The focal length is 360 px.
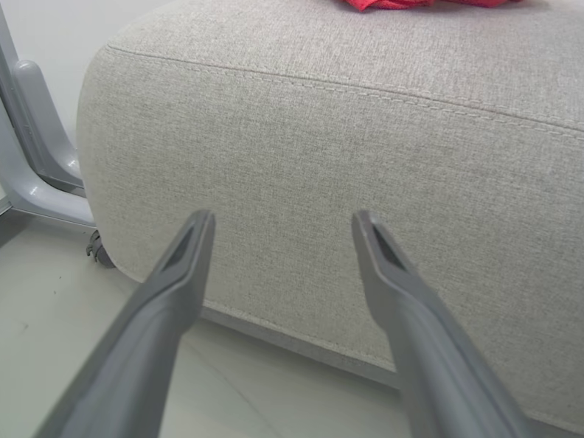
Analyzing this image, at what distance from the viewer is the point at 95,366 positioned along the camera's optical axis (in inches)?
2.42

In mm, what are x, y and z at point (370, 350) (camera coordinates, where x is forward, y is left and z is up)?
(296, -64, -106)

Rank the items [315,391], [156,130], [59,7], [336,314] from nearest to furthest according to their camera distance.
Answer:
[156,130], [336,314], [315,391], [59,7]

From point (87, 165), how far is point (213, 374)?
0.26 meters

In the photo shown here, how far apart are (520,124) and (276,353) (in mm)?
356

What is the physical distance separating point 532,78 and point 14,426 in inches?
20.96

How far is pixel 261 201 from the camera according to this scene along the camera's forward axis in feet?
0.79

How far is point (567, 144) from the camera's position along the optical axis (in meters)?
0.18

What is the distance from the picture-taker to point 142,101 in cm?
24.5

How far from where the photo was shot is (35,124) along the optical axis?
508 millimetres

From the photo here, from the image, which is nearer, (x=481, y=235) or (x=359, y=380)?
(x=481, y=235)

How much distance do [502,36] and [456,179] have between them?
0.11 meters

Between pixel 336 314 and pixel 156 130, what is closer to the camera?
pixel 156 130

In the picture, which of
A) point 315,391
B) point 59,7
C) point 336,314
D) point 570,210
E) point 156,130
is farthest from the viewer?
point 59,7

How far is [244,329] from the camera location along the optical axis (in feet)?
1.22

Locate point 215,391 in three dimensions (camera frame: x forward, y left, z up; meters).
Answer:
(0.401, 0.082, -0.187)

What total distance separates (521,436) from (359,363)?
297mm

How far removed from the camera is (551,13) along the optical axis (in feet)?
0.82

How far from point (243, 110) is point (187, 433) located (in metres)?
0.33

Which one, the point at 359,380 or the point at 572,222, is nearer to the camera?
the point at 572,222

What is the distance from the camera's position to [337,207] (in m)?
0.22

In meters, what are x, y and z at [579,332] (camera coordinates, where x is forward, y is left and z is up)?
(0.213, -0.173, -0.068)

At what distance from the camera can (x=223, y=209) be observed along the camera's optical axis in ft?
0.84
